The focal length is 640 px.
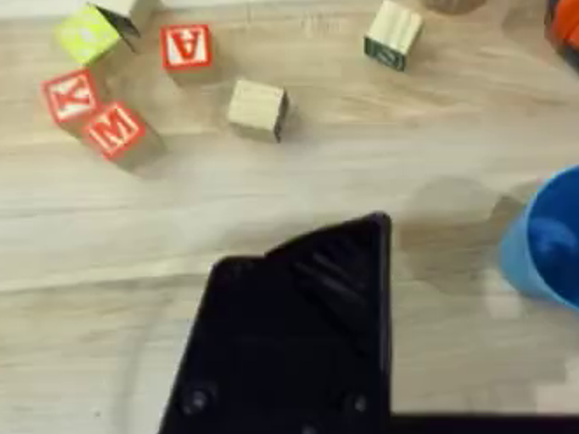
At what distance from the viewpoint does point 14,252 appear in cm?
43.3

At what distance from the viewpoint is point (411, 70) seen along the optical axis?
1.408ft

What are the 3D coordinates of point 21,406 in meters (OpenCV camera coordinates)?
(-0.157, 0.113, 0.416)

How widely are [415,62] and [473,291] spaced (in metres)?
0.161

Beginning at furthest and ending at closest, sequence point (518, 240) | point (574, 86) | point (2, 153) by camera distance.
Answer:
point (2, 153)
point (574, 86)
point (518, 240)

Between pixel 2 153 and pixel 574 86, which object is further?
pixel 2 153

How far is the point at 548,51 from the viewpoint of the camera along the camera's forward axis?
1.386 ft

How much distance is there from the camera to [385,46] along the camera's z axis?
1.325 ft

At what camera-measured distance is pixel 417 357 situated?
0.396m

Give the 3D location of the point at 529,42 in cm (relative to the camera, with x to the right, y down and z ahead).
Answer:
(16.8, -12.3, 42.5)

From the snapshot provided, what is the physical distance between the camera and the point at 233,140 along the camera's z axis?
432 millimetres

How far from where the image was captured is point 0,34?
0.460 meters

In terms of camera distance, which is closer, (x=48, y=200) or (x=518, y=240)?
(x=518, y=240)

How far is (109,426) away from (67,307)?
0.077 metres

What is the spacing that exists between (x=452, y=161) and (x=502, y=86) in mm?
66

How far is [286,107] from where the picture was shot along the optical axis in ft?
1.382

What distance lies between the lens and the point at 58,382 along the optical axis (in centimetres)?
41.6

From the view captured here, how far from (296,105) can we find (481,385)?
219 millimetres

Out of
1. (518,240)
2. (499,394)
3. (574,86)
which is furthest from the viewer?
(574,86)

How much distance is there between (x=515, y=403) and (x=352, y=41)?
0.263 m

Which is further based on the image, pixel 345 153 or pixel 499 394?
pixel 345 153

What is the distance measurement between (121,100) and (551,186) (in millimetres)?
284

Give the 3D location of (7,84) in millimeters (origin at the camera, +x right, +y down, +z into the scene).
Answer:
(-183, -88, 453)
